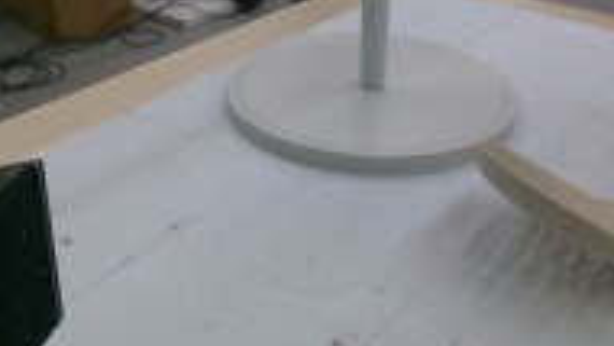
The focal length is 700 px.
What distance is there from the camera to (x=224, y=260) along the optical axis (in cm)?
35.6

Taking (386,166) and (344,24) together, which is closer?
(386,166)

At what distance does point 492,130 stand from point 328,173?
0.373 ft

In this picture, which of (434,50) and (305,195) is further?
(434,50)

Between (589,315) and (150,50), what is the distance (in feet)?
6.707

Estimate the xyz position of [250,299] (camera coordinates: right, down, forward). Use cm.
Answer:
(-2.6, 5.9, 33.3)

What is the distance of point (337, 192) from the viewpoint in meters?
0.411

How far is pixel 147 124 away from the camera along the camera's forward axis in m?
0.479

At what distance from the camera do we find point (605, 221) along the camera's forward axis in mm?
329

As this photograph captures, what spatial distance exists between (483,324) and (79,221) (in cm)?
21.7

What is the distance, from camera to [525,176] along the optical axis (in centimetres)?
34.1

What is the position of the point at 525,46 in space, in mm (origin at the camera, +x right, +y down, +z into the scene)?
(193, -112, 614)

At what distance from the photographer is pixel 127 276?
345 millimetres

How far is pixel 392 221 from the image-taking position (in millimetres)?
386

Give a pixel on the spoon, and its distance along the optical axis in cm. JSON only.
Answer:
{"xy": [586, 208], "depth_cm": 33.3}

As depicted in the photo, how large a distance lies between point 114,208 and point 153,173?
0.041 m

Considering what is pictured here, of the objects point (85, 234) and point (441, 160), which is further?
point (441, 160)

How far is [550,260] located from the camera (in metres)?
0.359
